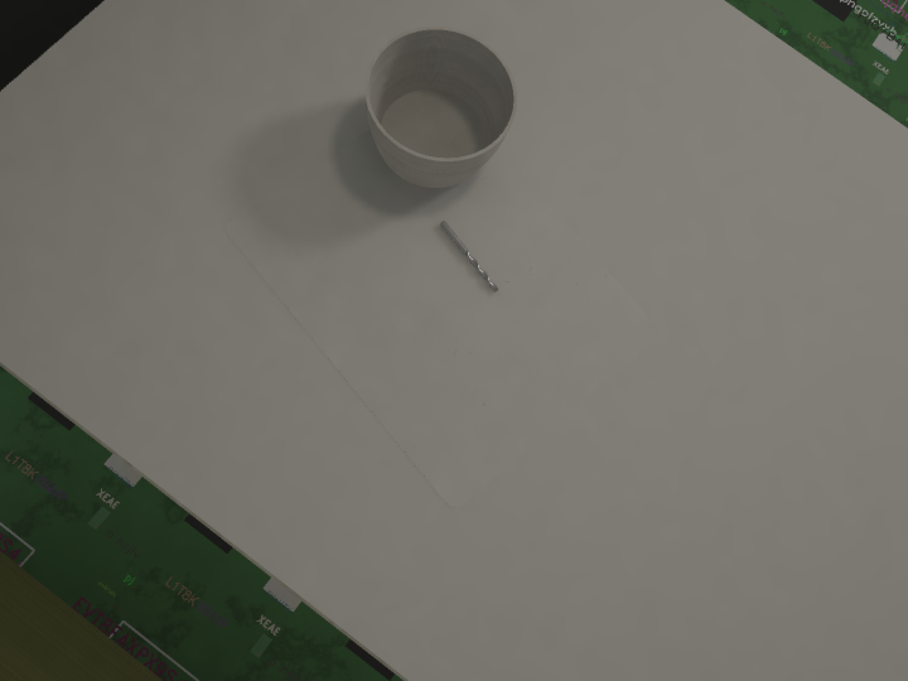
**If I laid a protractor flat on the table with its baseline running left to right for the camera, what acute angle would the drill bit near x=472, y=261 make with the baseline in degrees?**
52

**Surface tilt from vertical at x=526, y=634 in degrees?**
90

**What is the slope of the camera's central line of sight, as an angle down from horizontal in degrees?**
72

